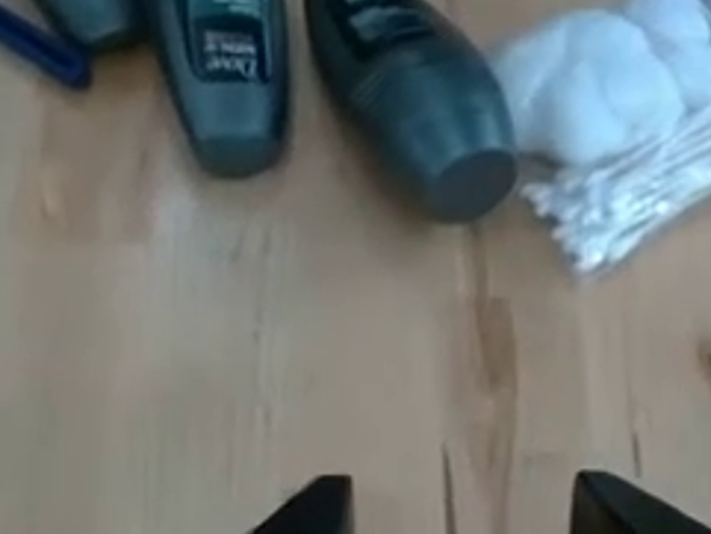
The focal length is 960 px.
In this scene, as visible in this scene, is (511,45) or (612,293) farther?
(511,45)

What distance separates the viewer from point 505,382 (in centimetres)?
27.9

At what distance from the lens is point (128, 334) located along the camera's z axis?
0.281 meters

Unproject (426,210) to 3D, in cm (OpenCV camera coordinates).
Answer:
(2.1, -1.6, 28.7)

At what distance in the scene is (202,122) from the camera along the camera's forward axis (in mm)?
303

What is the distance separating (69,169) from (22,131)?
0.023 metres

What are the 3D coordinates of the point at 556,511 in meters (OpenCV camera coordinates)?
(0.056, 0.067, 0.258)

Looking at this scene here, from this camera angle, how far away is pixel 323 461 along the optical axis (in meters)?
0.262

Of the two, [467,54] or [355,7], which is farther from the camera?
[355,7]

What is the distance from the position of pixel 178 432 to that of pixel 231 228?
7.0 centimetres

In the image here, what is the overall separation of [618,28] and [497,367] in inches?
5.01

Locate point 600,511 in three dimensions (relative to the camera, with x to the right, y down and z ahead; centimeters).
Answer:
(2.5, 2.5, 9.4)

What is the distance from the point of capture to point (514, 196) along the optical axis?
1.040ft

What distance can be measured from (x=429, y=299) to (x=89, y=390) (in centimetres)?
10.3

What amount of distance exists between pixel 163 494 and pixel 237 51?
5.47 inches

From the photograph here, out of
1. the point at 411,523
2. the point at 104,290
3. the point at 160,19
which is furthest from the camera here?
the point at 160,19

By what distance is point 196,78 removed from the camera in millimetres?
304

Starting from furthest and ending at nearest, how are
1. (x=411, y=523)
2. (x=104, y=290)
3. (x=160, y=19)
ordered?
(x=160, y=19)
(x=104, y=290)
(x=411, y=523)

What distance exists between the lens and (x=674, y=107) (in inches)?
12.31

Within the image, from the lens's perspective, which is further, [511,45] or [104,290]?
[511,45]

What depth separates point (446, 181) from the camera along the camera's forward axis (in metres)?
0.280

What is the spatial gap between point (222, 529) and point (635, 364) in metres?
0.131

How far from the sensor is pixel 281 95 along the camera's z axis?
315 mm
